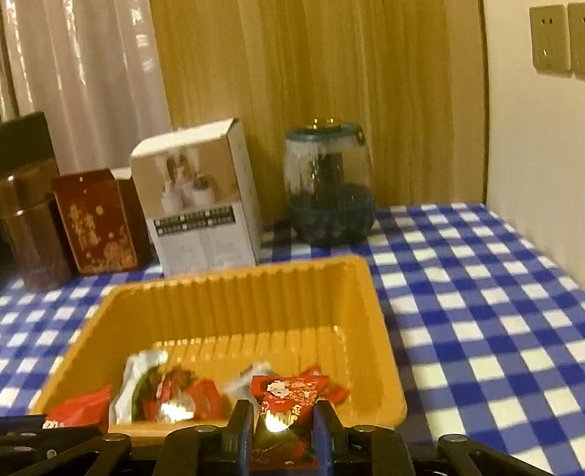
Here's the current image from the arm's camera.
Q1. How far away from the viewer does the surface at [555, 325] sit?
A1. 36.6 centimetres

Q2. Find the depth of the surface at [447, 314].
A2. 40.9 centimetres

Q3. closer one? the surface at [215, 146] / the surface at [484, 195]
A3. The surface at [215, 146]

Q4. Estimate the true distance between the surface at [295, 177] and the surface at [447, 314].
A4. 26.4 centimetres

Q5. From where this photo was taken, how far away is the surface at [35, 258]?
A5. 55.4 centimetres

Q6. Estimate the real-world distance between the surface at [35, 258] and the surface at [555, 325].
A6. 69.7 centimetres

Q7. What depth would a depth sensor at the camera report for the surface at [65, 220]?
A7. 55.9 centimetres

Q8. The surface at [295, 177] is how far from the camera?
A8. 55.0 centimetres

